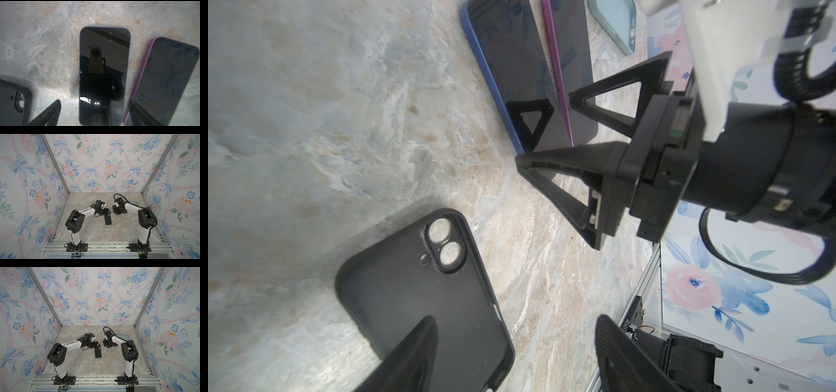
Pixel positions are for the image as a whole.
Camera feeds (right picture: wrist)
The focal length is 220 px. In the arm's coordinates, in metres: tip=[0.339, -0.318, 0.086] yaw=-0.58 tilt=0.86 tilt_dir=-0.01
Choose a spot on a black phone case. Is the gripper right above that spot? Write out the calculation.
Black phone case: pixel (418, 305)
Where the gripper would land: (435, 279)
Error right in the picture ≈ -0.011 m
Error up in the picture ≈ -0.013 m
Picture right, in the arm's axes = (cos(yaw), sin(yaw)) = (cos(-0.58), sin(-0.58)) = (0.836, -0.548)
Picture up, in the arm's axes = (-sin(yaw), cos(yaw)) = (0.548, 0.836)
Move = error right · picture right + error up · picture up = -0.011 · (0.836, -0.548) + (-0.013) · (0.548, 0.836) = (-0.016, -0.005) m
Target = tip + move = (0.339, -0.318) + (-0.016, -0.005) = (0.323, -0.323) m
Length of the move = √((-0.016)² + (-0.005)²) = 0.017 m
Lined up (within 0.02 m)? 0.017 < 0.02, so yes
